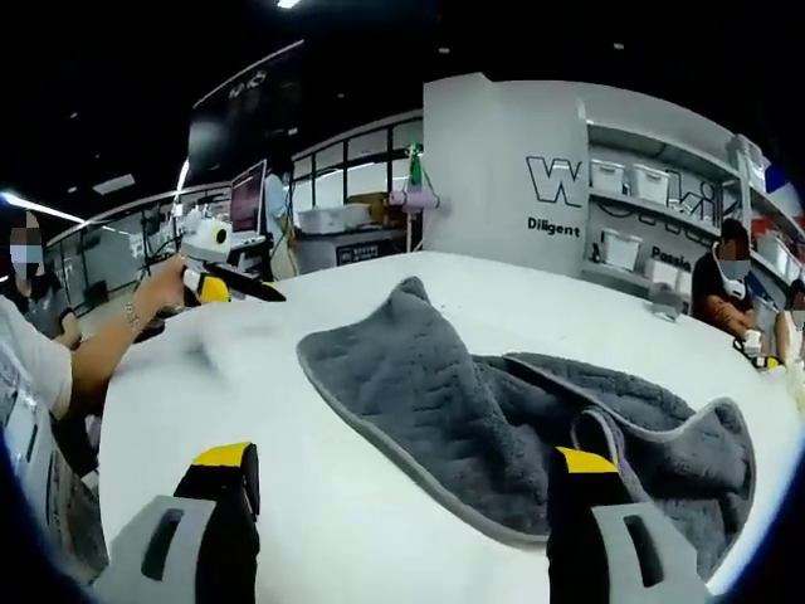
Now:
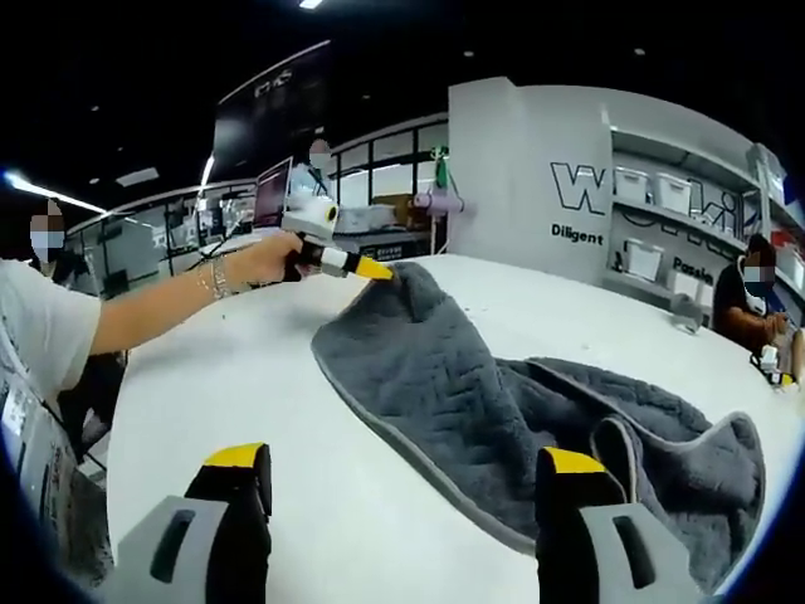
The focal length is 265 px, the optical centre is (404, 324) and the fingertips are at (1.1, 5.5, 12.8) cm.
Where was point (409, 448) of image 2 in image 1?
[390, 446]
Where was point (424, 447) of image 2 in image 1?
[404, 444]
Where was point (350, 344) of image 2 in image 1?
[331, 345]
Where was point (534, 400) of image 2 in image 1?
[513, 394]
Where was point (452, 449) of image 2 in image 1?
[432, 445]
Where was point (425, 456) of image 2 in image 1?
[406, 452]
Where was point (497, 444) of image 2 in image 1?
[475, 438]
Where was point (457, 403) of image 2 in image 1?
[435, 399]
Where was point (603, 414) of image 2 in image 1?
[582, 406]
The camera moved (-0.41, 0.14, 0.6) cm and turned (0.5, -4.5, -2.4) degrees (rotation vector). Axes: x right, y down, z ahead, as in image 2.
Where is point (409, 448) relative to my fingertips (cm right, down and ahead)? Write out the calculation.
Same point in image 1: (390, 446)
Lens distortion: small
Without the rotation = (390, 446) rotated by (-0.5, 4.5, 2.4) degrees = (406, 448)
Shift in x = 406 - 409 = -3 px, too small to triangulate
Estimated depth: about 19.1 cm
Right of the camera: about 0.4 cm
Down from the camera: about 9.7 cm
From the fingertips = (right, down, depth) - fingertips = (0.4, 9.7, 19.1) - (1.1, 5.5, 12.8) = (-0.7, 4.2, 6.3) cm
Is that point where the fingertips would close? no
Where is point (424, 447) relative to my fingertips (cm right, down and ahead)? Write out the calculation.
Same point in image 1: (404, 444)
Lens distortion: small
Without the rotation = (404, 444) rotated by (-0.5, 4.5, 2.4) degrees = (420, 447)
Shift in x = 420 - 424 = -4 px, too small to triangulate
Estimated depth: about 18.6 cm
Right of the camera: about 1.6 cm
Down from the camera: about 9.4 cm
From the fingertips = (right, down, depth) - fingertips = (1.6, 9.4, 18.6) - (1.1, 5.5, 12.8) = (0.5, 3.9, 5.8) cm
Is that point where the fingertips would close? no
